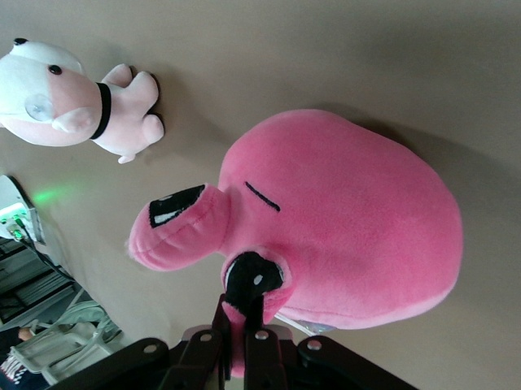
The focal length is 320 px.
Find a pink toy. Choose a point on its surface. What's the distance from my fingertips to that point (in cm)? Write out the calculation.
Where the fingertips would meet: pixel (241, 310), depth: about 16.4 cm
Pink toy: pixel (330, 221), depth: about 17.8 cm
Ahead = object depth - fingertip depth = 17.8 - 16.4 = 1.4 cm
Right of the fingertips: about 4.9 cm
Down from the fingertips: about -4.6 cm
Distance = sqrt(ahead^2 + right^2 + down^2) = sqrt(1.4^2 + 4.9^2 + (-4.6)^2) = 6.9 cm
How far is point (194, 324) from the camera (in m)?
0.641
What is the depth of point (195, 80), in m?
0.383
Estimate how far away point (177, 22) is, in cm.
36.4
